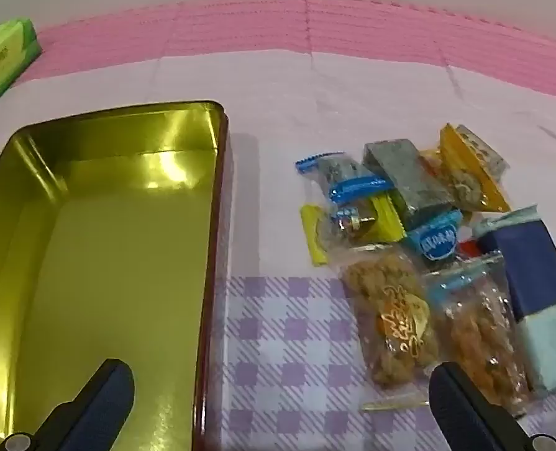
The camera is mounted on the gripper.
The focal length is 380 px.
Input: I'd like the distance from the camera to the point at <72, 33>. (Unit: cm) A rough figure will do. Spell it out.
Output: forty-two centimetres
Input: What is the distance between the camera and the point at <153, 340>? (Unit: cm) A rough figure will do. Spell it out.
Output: twenty centimetres
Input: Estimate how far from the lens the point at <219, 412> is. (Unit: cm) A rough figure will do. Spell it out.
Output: eighteen centimetres
